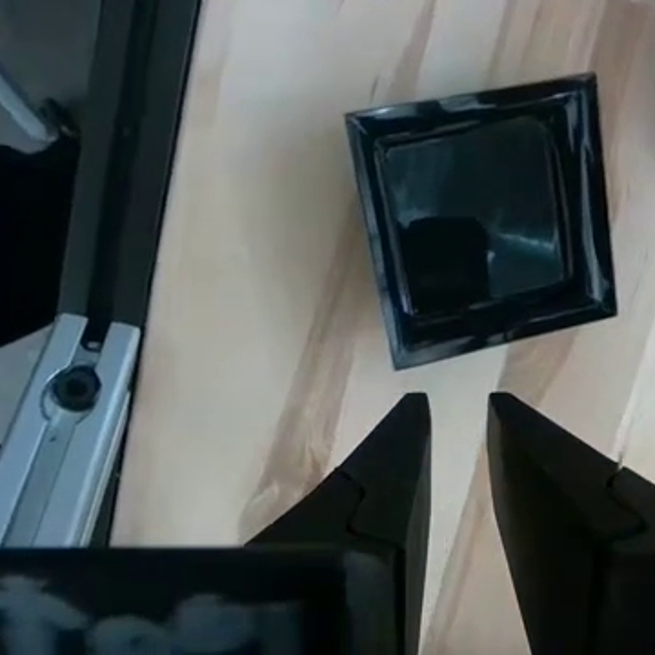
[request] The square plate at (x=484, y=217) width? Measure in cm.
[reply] 6.0 cm.
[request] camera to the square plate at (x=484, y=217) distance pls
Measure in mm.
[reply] 147 mm.
